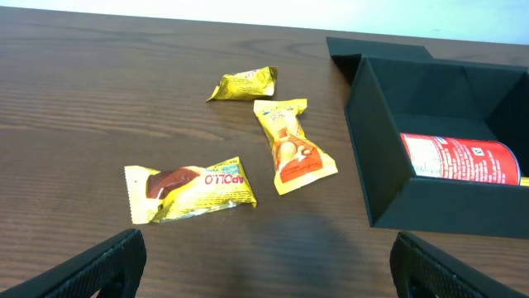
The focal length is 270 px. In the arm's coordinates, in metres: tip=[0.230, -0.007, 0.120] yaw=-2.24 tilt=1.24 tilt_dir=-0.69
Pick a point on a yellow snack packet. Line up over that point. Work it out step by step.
Yellow snack packet: at (249, 85)
Where the gripper would land: below the picture
Offset right in the picture ≈ -0.016 m
Offset up in the picture ≈ 0.269 m
Picture right, in the arm's axes = (cos(yaw), sin(yaw)) = (cos(-2.24), sin(-2.24)) = (-0.620, -0.784)
Picture up, in the arm's axes = (-sin(yaw), cos(yaw)) = (0.784, -0.620)
Move = offset right * picture right + offset up * picture up = -0.016 * (-0.620, -0.784) + 0.269 * (0.784, -0.620) = (0.221, -0.154) m
New position = tip + move = (0.230, -0.007) + (0.221, -0.154) = (0.451, -0.161) m
Distance to move = sqrt(0.221^2 + (-0.154)^2) = 0.269 m
Lined up to begin with (within 0.02 m)? 0.269 >= 0.02, so no
